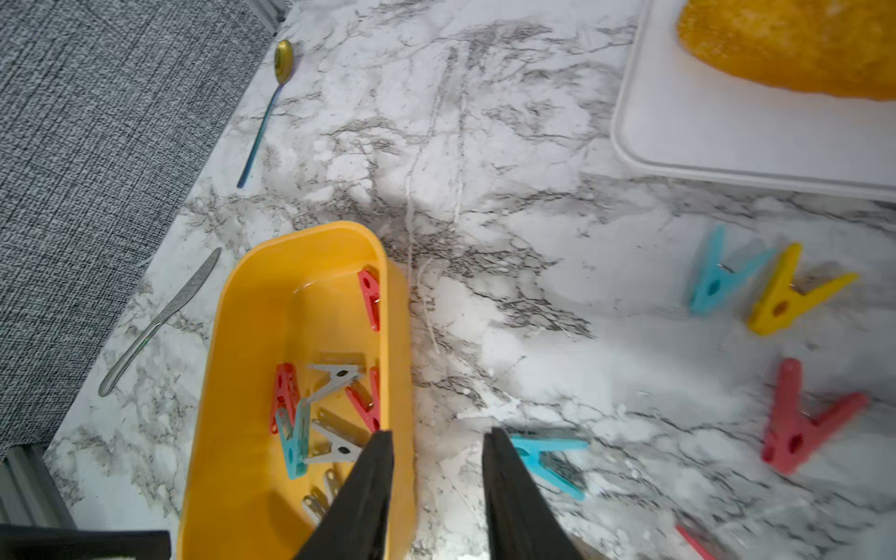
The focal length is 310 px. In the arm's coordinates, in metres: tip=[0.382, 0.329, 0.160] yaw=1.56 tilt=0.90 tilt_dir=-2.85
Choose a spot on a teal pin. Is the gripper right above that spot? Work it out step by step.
Teal pin: at (534, 450)
Spot straight below the gripper: (508, 425)
Error right in the image ≈ 0.016 m
Error up in the image ≈ -0.013 m
Image right, in the arm's axes = (cos(yaw), sin(yaw)) = (cos(1.56), sin(1.56)) = (0.011, 1.000)
Image up, in the arm's axes = (-sin(yaw), cos(yaw)) = (-1.000, 0.011)
Move = error right × image right + error up × image up = 0.016 × (0.011, 1.000) + (-0.013) × (-1.000, 0.011) = (0.013, 0.016) m
Goal = tip + move = (0.382, 0.329) + (0.013, 0.016) = (0.395, 0.345) m
Distance to move = √(0.013² + 0.016²) = 0.021 m
Lined up (within 0.02 m)? 0.021 ≥ 0.02, so no
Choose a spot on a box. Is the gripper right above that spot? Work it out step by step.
Box: at (271, 291)
Spot straight below the gripper: (508, 425)
Error right in the image ≈ -0.211 m
Error up in the image ≈ 0.105 m
Image right, in the arm's axes = (cos(yaw), sin(yaw)) = (cos(1.56), sin(1.56)) = (0.011, 1.000)
Image up, in the arm's axes = (-sin(yaw), cos(yaw)) = (-1.000, 0.011)
Move = error right × image right + error up × image up = -0.211 × (0.011, 1.000) + 0.105 × (-1.000, 0.011) = (-0.107, -0.210) m
Goal = tip + move = (0.382, 0.329) + (-0.107, -0.210) = (0.275, 0.119) m
Distance to move = √((-0.107)² + (-0.210)²) = 0.236 m
Lined up (within 0.02 m)? 0.236 ≥ 0.02, so no
